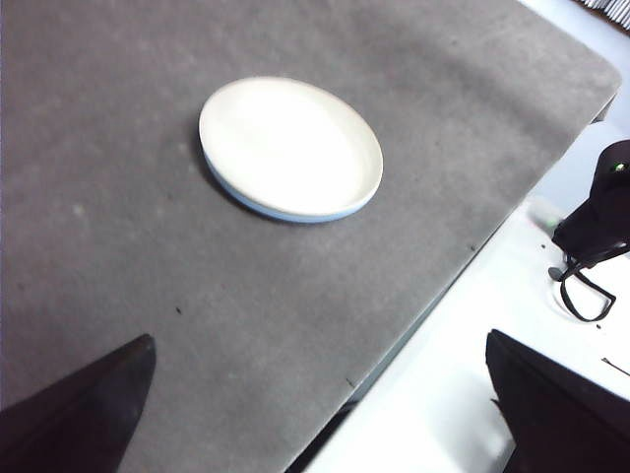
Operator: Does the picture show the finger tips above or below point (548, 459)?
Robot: Above.
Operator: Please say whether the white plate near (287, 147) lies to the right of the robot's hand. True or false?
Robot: False.
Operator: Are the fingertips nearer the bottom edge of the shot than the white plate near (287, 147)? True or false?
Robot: True.
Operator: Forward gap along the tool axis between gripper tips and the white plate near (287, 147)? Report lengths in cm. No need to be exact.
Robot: 41 cm.
